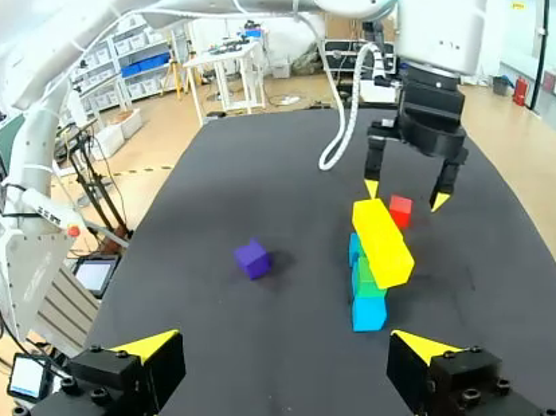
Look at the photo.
When point (343, 361) and point (462, 196) are compared by camera distance, the farther is point (462, 196).
When point (133, 140) and point (117, 179) are compared by camera distance, the farther is point (133, 140).
From the lens, point (227, 403) is about 0.225 meters away.
Measured from the camera, point (378, 283) is 0.239 meters away.
Point (194, 392) lies at roughly 0.235 meters from the camera.
Point (343, 361) and point (462, 196) sit about 0.346 meters from each other.
